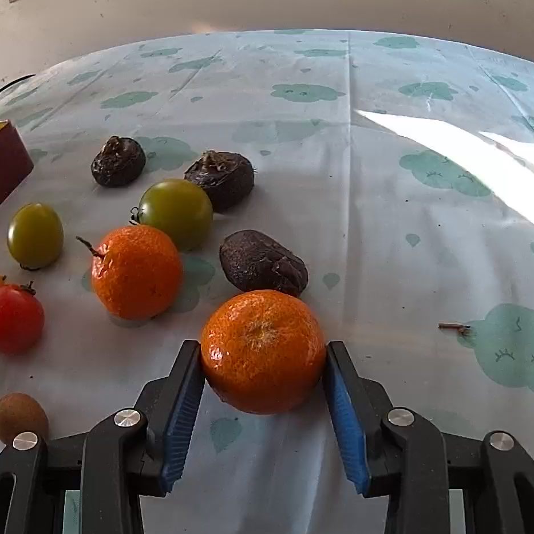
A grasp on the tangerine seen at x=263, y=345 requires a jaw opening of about 39mm.
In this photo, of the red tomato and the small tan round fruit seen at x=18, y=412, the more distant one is the red tomato.
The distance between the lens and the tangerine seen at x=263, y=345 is 101mm.
